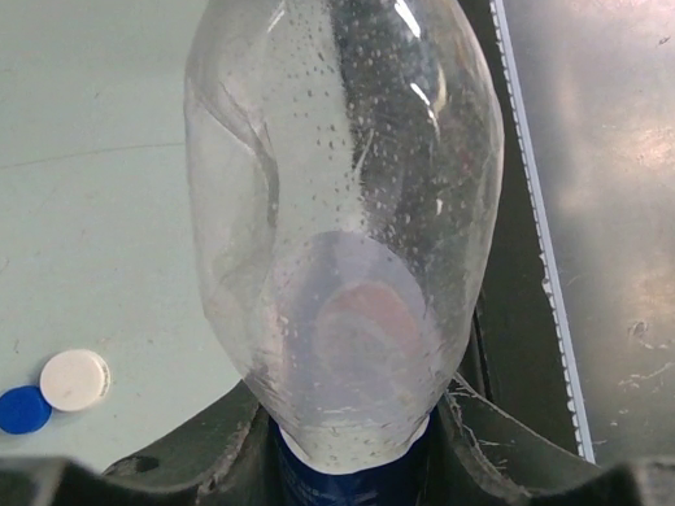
1. In a mirrored copy of this image, which would be further right, the bottle at [342, 110] or the blue cap at [21, 411]?
the blue cap
2. With zero at the image's left edge, would a horizontal ruler reading at the blue cap at [21, 411] exceed one at the bottle at [342, 110]?
no
3. Using a heat-style depth colormap where near is light and far is dark, would the bottle at [342, 110] or the white cap at [74, 380] be the darker patch? Answer the white cap at [74, 380] or the bottle at [342, 110].
the white cap
4. Suppose a person claims the white cap at [74, 380] is closer to the lens than the bottle at [342, 110]. Is that person wrong or right?
wrong
